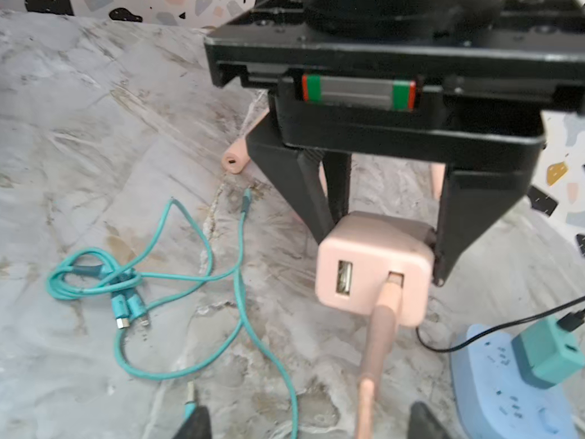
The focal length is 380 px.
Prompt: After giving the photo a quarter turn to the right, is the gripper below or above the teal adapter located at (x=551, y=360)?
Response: Above.

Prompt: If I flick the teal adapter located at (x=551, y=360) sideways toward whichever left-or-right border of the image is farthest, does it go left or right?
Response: Left.

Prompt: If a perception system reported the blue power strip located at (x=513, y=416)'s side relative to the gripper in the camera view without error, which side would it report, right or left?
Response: Right.

